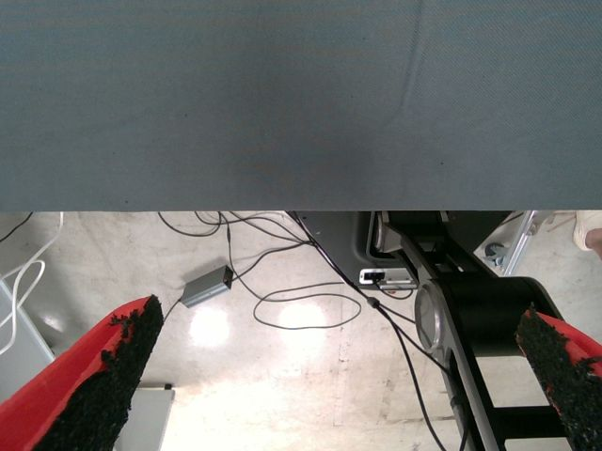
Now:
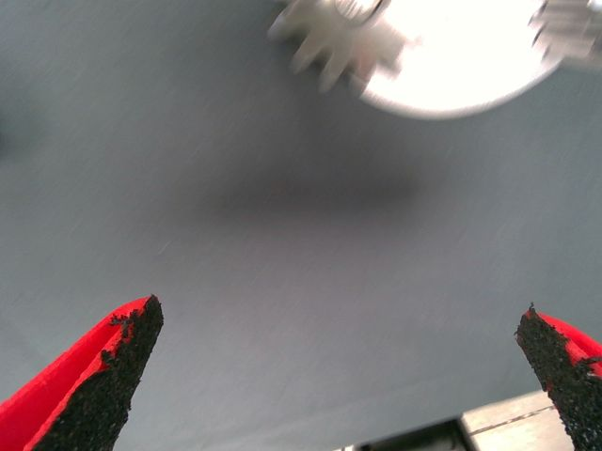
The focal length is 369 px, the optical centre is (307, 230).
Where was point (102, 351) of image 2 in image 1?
on the gripper
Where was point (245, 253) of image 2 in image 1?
out of view
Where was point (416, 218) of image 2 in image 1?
out of view
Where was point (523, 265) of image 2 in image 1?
out of view
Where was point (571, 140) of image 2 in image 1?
out of view
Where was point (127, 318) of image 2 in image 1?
on the gripper
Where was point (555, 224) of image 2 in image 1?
out of view
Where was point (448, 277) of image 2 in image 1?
out of view
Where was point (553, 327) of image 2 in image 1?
on the gripper
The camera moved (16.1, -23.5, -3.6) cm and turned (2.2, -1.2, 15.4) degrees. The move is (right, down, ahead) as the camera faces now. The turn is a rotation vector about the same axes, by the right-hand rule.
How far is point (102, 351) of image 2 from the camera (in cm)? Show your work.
In image 1: it moves with the camera, so can't triangulate
Depth ~ 7.2 cm
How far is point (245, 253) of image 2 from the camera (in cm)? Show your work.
In image 1: out of view, so can't triangulate
Depth ~ 18.0 cm
